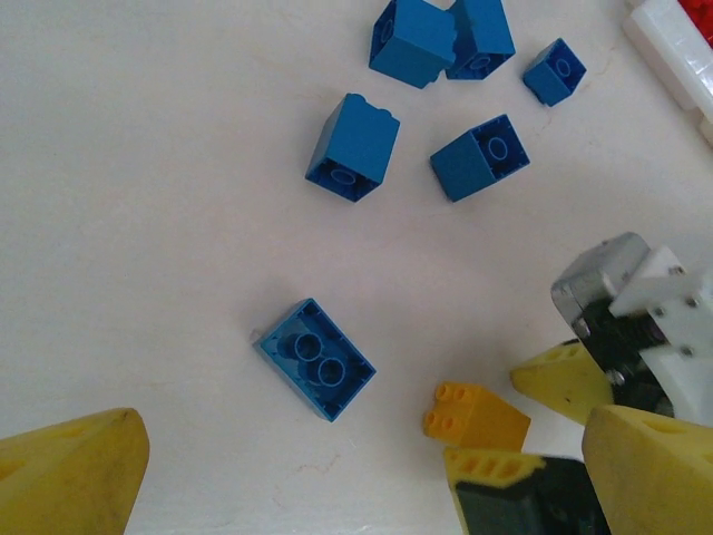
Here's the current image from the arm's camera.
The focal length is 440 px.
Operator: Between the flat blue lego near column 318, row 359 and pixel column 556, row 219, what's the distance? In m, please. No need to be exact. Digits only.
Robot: 0.21
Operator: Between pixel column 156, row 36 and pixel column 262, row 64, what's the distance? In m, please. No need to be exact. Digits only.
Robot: 0.05
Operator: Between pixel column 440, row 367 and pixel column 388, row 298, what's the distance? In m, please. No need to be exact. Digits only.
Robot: 0.05
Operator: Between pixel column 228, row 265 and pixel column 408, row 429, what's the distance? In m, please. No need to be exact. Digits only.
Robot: 0.13
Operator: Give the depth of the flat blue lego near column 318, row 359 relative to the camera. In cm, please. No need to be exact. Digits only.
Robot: 20
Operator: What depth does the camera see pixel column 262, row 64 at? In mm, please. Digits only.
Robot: 233
